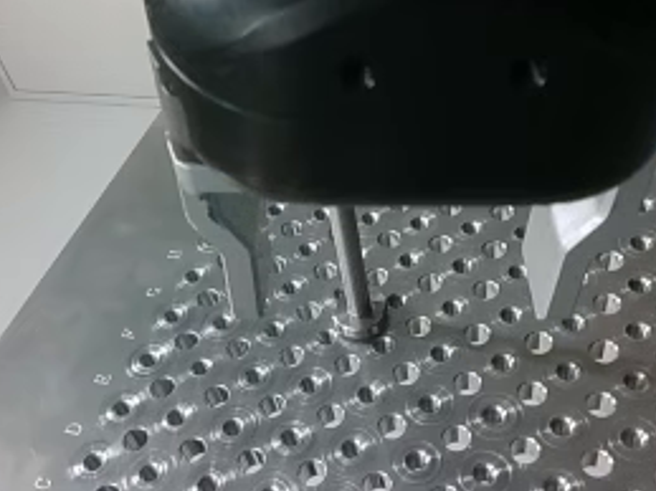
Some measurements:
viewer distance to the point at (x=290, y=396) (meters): 0.251
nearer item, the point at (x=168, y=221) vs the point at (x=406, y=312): point at (x=406, y=312)
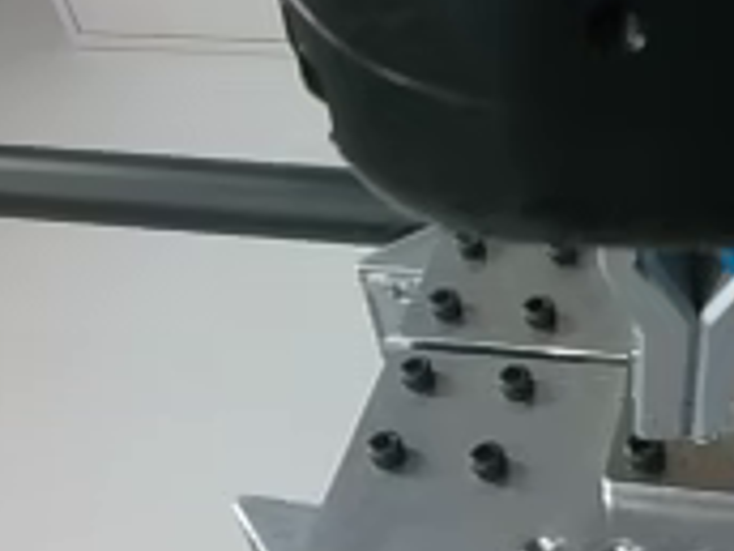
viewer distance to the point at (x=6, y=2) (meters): 2.173
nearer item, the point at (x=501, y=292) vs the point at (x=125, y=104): point at (x=501, y=292)
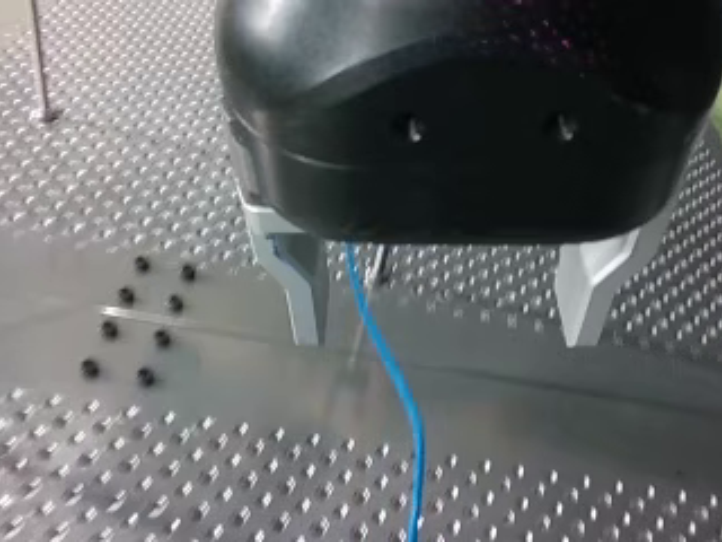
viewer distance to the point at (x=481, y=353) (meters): 0.454
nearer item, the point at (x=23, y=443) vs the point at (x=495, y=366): point at (x=23, y=443)
